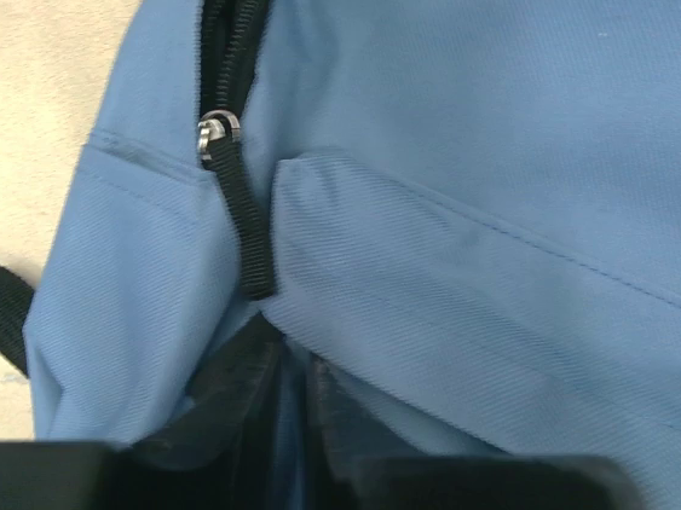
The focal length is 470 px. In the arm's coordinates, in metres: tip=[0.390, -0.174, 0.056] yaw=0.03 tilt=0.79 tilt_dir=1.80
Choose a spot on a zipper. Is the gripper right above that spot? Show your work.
Zipper: pixel (232, 11)
Spot straight below the gripper: (293, 359)
Gap right in the image: about -0.012 m
Gap up in the image: about 0.098 m
Image right, in the arm's axes = (cos(yaw), sin(yaw)) = (cos(0.03), sin(0.03)) = (1.000, 0.030)
Image up, in the arm's axes = (-sin(yaw), cos(yaw)) = (-0.030, 1.000)
Move = gap right * image right + gap up * image up = -0.012 * (1.000, 0.030) + 0.098 * (-0.030, 1.000) = (-0.015, 0.098) m
New position = tip + move = (0.390, -0.174) + (-0.015, 0.098) = (0.375, -0.076) m
Distance to move = sqrt((-0.015)^2 + 0.098^2) = 0.099 m
Lined up (within 0.02 m)? 0.099 >= 0.02, so no
